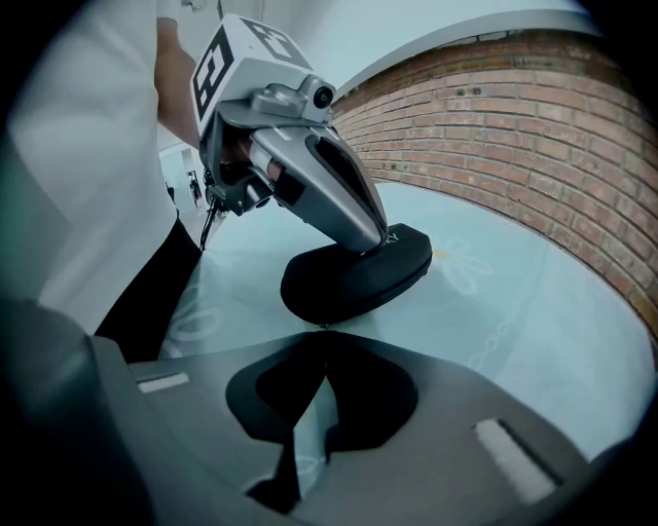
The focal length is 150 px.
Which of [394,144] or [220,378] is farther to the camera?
[394,144]

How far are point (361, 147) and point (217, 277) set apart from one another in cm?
122.2

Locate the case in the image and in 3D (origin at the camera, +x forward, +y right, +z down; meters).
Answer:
[354,274], at (0.103, 0.016, 0.011)

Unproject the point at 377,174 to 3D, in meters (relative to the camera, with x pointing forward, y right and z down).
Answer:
(0.930, 0.312, -0.555)

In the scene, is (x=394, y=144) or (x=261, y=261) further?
(x=394, y=144)

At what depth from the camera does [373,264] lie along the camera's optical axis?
0.356 ft

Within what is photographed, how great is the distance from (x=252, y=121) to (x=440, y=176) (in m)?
0.76

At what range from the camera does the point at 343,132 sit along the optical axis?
1114 millimetres

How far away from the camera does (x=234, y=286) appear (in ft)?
0.58

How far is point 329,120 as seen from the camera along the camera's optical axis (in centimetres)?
12.5

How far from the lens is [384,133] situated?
2.463 feet

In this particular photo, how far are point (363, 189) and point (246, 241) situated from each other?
24.8 centimetres

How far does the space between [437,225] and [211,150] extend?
0.38m

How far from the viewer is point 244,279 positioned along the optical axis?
18.6cm

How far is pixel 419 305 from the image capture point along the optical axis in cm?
13.5

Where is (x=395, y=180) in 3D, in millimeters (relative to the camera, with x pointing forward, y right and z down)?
(808, 376, -451)

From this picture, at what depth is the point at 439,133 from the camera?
1.540 ft

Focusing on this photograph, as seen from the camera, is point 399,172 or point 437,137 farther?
point 399,172
